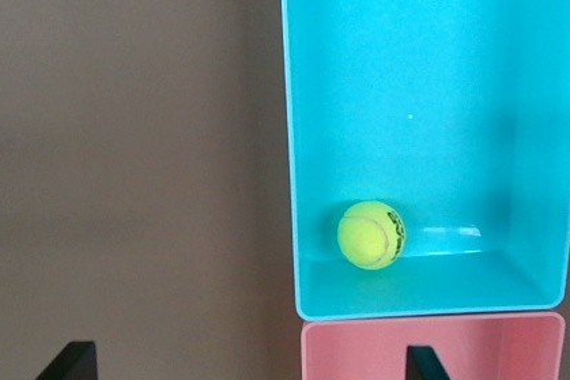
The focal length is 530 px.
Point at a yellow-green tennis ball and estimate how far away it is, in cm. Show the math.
Pixel: (370, 228)
Edges: (340, 219), (401, 250)
Size in the image = sqrt((401 - 340)**2 + (250 - 219)**2) = 68 px
Actual size ~ 6.5 cm
Distance = focal length * actual size / size in the image = 530 * 6.5 / 68 = 50.7 cm
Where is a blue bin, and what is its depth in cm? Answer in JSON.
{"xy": [437, 44], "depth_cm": 50.9}
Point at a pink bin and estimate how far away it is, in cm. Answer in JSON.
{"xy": [499, 357], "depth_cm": 59.7}
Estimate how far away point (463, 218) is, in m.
0.555
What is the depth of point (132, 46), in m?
0.501
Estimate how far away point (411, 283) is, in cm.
51.5
